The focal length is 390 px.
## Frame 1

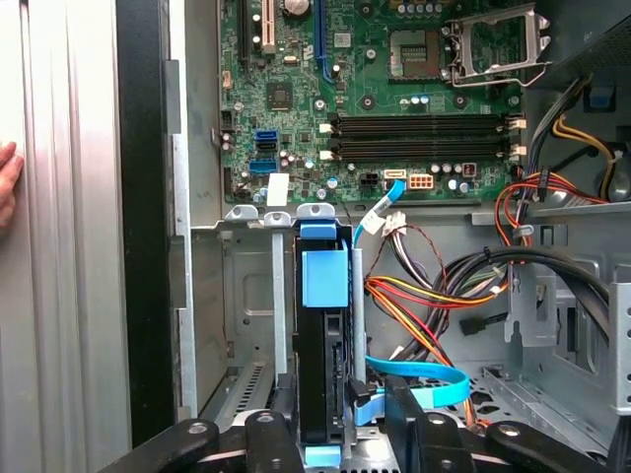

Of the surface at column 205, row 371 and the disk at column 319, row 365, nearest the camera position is the disk at column 319, row 365.
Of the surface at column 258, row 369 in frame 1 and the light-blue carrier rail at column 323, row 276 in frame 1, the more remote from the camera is the surface at column 258, row 369 in frame 1.
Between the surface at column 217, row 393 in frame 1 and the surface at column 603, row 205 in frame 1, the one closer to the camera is the surface at column 603, row 205 in frame 1.
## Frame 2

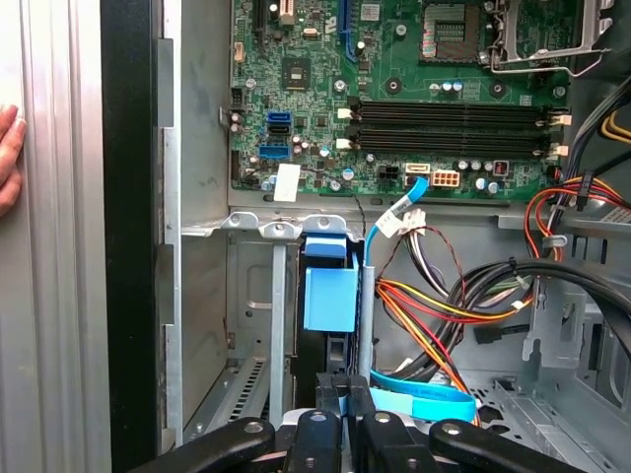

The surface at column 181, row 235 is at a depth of 15.8cm.
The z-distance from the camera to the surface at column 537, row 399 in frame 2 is 29.8cm.
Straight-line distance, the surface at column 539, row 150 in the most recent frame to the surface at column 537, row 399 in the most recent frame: 18.9cm.
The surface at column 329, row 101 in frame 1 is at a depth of 31.6cm.
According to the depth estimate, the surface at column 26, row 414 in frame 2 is 34.9cm from the camera.
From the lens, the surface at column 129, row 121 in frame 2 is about 13.9cm away.
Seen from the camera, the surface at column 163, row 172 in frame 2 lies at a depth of 14.7cm.
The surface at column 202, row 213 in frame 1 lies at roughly 27.3cm from the camera.
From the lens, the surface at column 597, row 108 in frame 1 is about 32.2cm away.
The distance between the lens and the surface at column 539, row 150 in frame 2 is 27.6cm.
